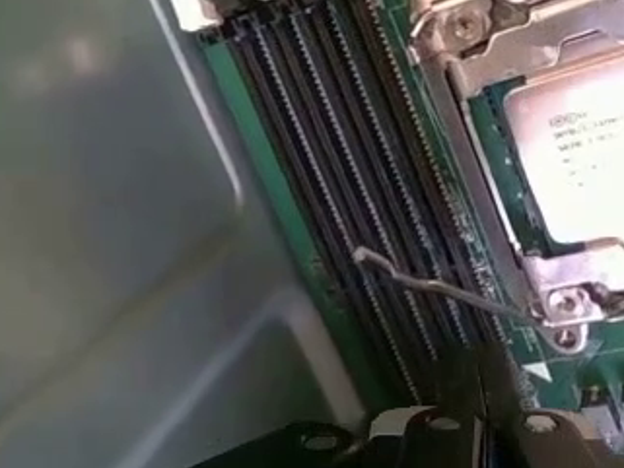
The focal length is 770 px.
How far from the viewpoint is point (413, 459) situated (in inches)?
3.87

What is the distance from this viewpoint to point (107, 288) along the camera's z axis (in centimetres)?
15.7

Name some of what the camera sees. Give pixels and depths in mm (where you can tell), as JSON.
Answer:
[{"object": "thin wire lever", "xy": [430, 286]}, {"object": "cpu cover", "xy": [459, 94], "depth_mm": 163}]

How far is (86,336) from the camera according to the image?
151mm

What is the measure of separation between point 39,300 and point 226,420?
0.187 ft

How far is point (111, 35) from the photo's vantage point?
0.172 metres

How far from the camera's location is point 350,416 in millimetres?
224

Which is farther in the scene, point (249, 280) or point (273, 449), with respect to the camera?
point (249, 280)

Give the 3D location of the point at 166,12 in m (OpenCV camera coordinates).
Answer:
(-0.035, -0.054, 0.186)

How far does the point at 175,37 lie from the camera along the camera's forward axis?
0.615ft

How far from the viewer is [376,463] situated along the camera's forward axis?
0.107 metres

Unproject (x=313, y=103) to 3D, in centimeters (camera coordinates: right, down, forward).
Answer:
(0.1, -3.1, 18.2)

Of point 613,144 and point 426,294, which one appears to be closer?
point 613,144

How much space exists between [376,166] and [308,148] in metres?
0.019

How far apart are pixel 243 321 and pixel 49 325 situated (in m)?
0.057

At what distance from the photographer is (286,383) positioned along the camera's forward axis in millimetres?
205

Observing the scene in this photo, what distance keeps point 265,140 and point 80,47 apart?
51mm

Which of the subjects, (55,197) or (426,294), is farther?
(426,294)
